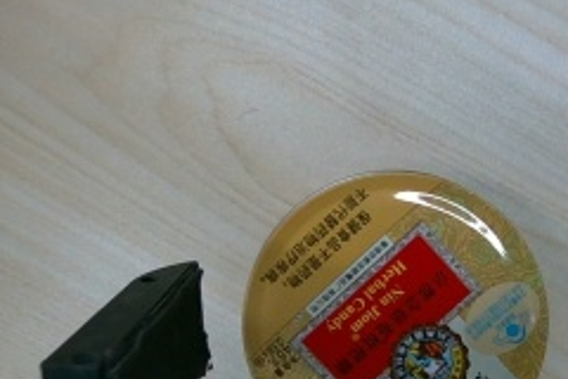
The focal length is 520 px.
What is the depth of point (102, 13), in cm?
13.4
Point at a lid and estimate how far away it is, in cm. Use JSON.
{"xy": [396, 316], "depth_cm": 11.7}
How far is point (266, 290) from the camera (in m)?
0.116
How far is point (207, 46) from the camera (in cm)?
13.6
